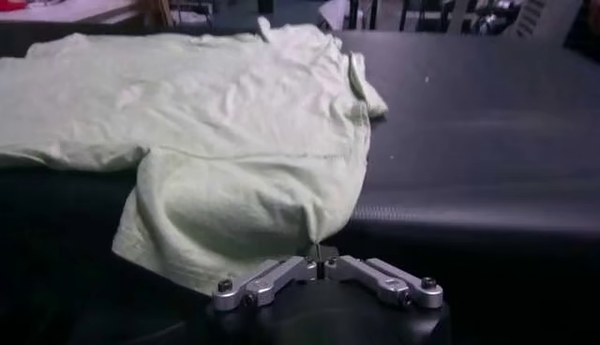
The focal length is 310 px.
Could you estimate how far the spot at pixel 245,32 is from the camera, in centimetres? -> 66.2 cm
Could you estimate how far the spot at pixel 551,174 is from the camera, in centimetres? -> 27.5 cm
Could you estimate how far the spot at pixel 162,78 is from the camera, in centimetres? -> 43.8 cm
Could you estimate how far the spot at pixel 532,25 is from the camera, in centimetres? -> 109.6 cm
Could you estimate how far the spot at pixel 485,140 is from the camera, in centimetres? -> 32.2 cm
